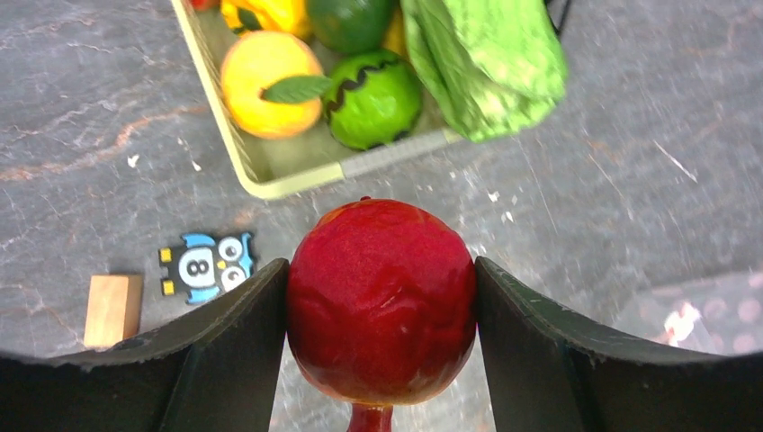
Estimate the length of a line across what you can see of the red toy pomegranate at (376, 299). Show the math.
Physical size: about 6.6 cm
Opposite edges: (317, 222), (444, 388)
Size in the image = sqrt((444 - 317)^2 + (388 - 222)^2) = 209 px
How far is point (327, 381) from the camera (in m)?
0.114
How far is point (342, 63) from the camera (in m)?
0.282
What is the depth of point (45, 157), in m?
0.295
